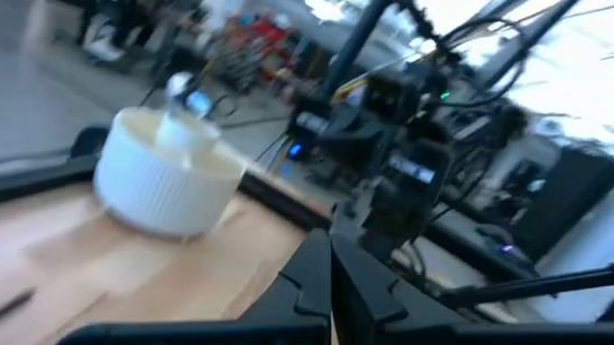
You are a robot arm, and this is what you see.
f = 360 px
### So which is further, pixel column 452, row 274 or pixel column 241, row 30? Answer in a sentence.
The farther one is pixel column 241, row 30.

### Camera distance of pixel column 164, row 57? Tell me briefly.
3.79 m from the camera.

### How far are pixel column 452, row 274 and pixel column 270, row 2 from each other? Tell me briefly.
Looks like 4.15 m.

